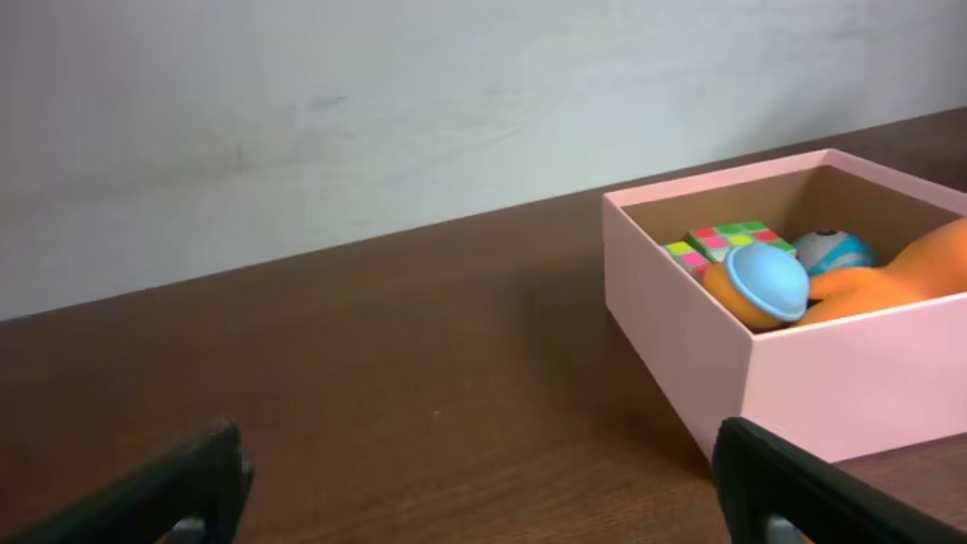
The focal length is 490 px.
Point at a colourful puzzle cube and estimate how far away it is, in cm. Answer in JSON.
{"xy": [713, 241], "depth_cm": 37.6}
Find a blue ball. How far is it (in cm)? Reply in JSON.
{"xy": [831, 250], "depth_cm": 34.0}
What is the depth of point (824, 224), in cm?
39.2
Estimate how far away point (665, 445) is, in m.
0.296
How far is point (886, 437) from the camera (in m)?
0.264
